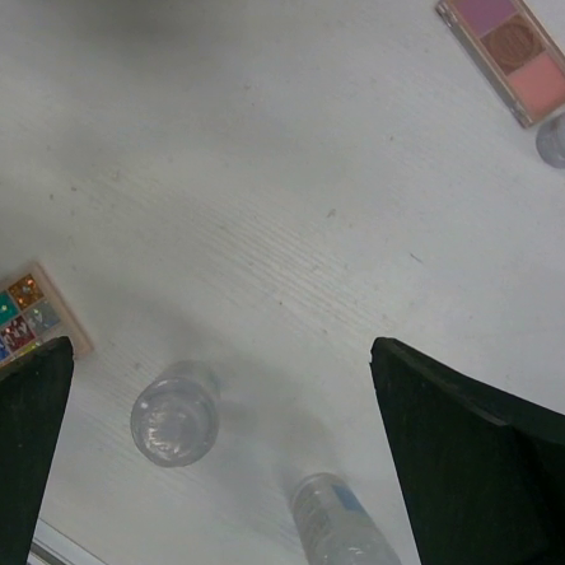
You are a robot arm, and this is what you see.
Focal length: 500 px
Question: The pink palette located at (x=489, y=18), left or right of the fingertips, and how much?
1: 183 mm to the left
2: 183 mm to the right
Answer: 2

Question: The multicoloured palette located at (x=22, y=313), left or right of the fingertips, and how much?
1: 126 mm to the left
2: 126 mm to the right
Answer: 1

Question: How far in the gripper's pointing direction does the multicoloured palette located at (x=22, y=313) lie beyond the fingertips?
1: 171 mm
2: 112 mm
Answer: 2

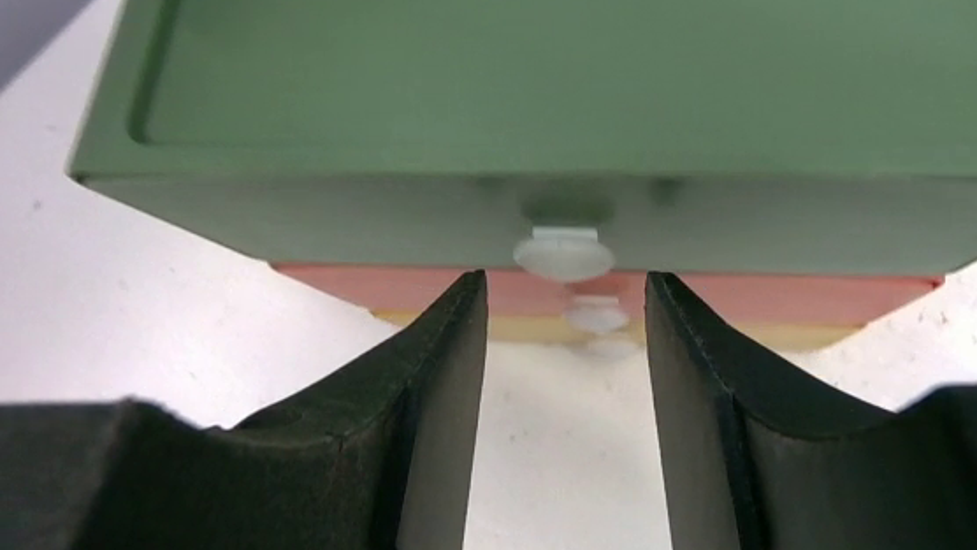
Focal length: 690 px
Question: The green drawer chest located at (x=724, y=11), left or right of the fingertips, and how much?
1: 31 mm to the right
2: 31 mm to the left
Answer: 1

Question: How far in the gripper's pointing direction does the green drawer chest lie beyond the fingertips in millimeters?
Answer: 27 mm

